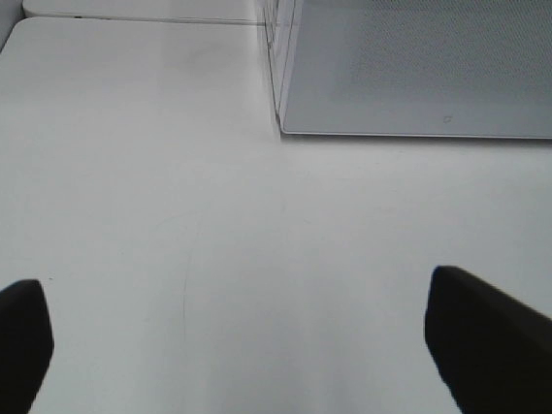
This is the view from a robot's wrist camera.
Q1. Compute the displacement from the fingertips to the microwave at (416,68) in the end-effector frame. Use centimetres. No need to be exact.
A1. 18 right; 4 up; 38 forward

